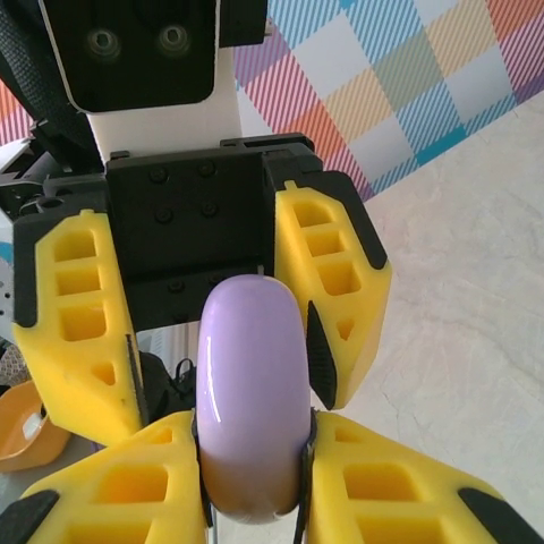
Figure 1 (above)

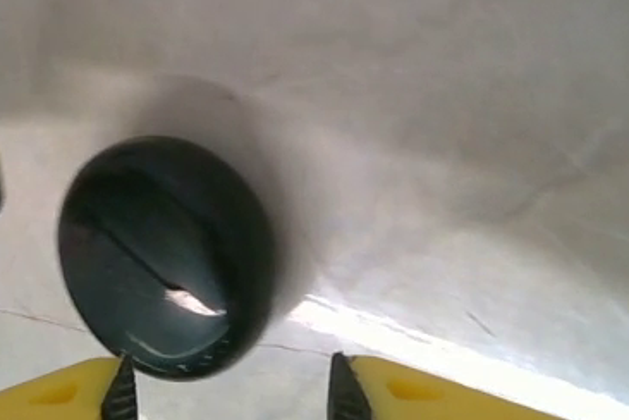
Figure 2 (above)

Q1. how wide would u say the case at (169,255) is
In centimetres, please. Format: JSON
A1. {"estimate_cm": 4.6}

